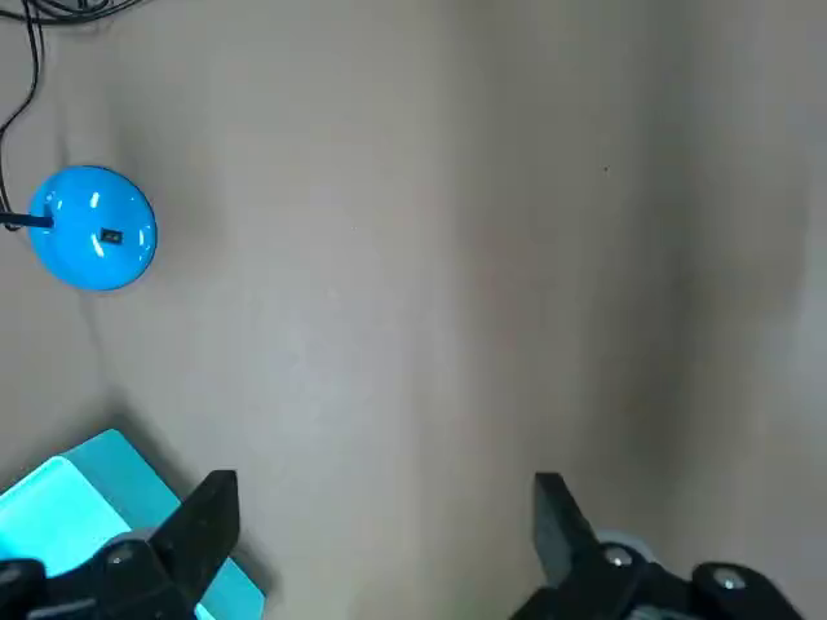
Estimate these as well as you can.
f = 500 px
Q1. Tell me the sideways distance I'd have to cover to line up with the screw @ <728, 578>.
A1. Looks like 6.5 cm to the right.

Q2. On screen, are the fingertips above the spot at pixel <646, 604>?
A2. Yes.

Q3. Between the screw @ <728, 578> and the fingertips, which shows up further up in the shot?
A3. The fingertips are further up in the shot.

